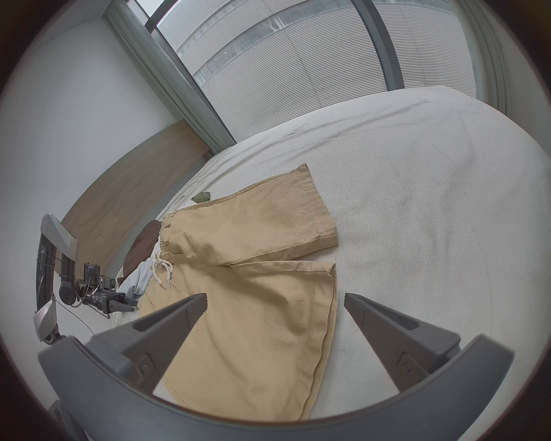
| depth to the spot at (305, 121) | 0.68 m |
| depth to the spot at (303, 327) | 0.13 m |
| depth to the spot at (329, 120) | 0.52 m |
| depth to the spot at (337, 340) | 0.11 m |
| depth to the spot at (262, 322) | 0.16 m |
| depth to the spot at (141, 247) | 0.46 m |
